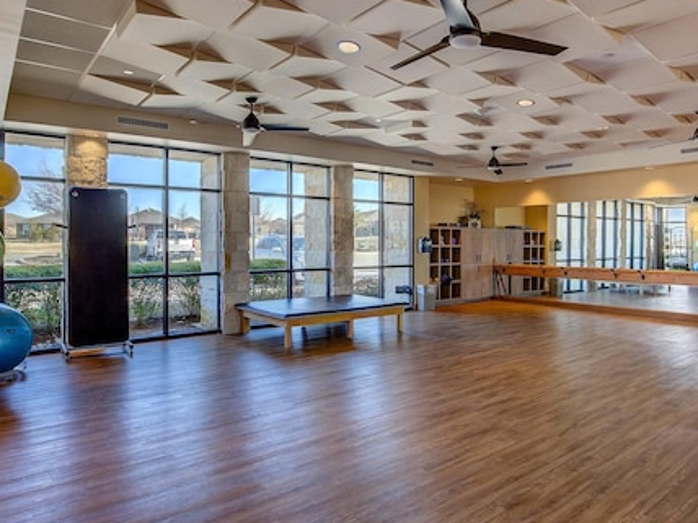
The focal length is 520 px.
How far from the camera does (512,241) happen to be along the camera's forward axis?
1348 centimetres

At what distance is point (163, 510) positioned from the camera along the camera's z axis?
3239 mm

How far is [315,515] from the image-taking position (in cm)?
311

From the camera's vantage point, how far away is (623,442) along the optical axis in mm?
3991

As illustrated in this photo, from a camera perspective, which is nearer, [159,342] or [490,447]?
[490,447]

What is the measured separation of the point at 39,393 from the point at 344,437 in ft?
11.6

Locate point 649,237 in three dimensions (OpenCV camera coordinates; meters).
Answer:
(6.95, -0.57, 11.42)

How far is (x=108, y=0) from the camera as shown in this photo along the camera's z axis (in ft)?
13.5

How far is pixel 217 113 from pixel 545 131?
5.27m

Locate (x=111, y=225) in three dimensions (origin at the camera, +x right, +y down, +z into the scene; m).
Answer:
(-3.29, -0.52, 7.43)

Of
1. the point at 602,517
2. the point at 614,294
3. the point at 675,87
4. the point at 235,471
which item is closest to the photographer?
the point at 602,517

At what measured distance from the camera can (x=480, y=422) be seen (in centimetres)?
448

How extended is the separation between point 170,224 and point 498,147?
610 centimetres

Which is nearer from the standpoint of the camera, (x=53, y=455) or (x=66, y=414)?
(x=53, y=455)

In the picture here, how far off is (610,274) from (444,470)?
30.3 feet

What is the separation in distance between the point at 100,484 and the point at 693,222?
11317 mm

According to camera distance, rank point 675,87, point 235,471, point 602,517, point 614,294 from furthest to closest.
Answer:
point 614,294, point 675,87, point 235,471, point 602,517

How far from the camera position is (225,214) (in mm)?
8786

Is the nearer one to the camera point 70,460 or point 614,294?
point 70,460

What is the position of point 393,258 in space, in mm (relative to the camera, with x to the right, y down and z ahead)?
(1059, -95, 11858)

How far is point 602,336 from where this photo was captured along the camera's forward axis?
8271 mm

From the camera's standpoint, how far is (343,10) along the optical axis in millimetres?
4086

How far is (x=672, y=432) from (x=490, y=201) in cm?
1013
